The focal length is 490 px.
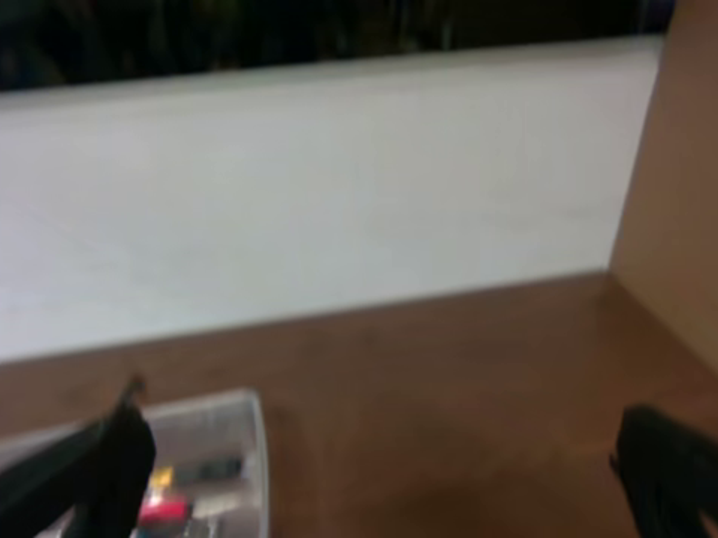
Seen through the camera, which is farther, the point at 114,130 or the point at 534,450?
the point at 114,130

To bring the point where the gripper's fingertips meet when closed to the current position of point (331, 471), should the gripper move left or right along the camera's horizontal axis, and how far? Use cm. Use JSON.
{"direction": "left", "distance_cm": 3.5}

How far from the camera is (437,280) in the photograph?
816 mm

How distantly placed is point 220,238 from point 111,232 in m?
0.144

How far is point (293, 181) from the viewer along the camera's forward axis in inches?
26.73

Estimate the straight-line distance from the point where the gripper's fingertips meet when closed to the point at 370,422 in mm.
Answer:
550

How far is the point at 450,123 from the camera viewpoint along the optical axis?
0.671 metres

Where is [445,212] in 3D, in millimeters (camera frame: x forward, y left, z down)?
(747, -134, -87)

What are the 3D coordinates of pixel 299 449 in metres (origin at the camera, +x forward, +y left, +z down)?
(0.594, 0.071, 0.219)

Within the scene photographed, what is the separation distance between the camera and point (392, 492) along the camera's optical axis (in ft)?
1.752

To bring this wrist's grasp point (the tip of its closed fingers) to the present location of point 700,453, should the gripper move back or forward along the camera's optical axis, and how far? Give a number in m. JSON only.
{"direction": "back", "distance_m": 0.024}

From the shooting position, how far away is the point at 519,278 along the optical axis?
84.3 cm

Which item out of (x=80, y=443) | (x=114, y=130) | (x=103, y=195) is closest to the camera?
(x=80, y=443)

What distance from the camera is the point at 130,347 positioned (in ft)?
2.589

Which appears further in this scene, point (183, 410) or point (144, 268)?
point (144, 268)

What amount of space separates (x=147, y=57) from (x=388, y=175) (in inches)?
13.15

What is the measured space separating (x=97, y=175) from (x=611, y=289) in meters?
0.805

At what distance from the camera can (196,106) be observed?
0.607 m

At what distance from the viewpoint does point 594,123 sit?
70.6 centimetres

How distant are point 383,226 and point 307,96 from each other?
0.731 ft

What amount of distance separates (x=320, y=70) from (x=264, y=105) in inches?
3.30

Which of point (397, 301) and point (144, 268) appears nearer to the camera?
point (144, 268)

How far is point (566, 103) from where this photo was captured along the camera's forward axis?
0.683m

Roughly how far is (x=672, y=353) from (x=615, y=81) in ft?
1.312

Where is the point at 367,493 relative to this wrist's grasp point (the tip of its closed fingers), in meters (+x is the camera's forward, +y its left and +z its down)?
(0.440, -0.006, 0.214)

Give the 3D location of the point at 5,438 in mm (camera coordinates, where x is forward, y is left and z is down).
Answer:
(650, 461, 222)

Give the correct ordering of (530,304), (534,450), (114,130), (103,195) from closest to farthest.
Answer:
(534,450)
(114,130)
(103,195)
(530,304)
